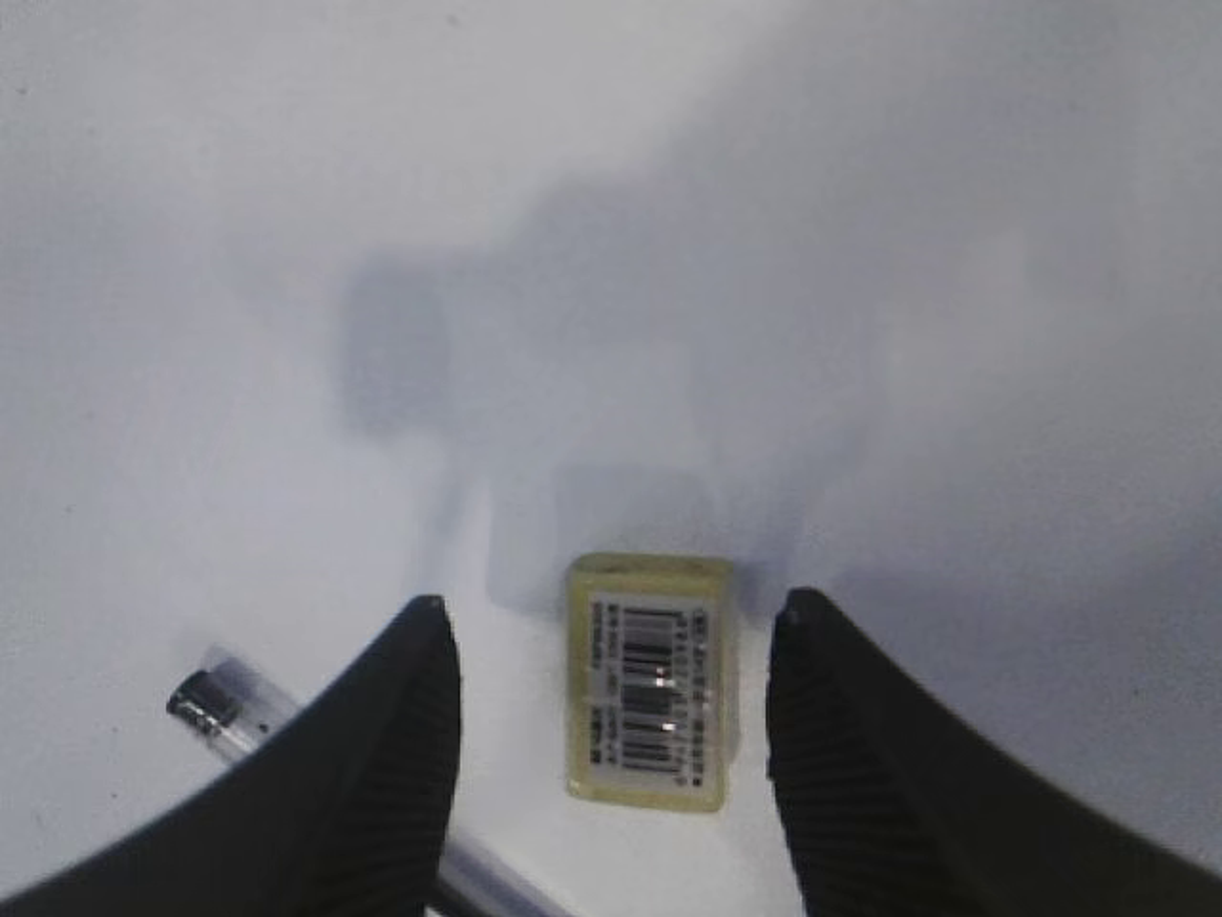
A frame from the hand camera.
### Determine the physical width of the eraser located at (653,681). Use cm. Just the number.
2.3

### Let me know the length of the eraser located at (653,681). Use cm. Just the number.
3.3

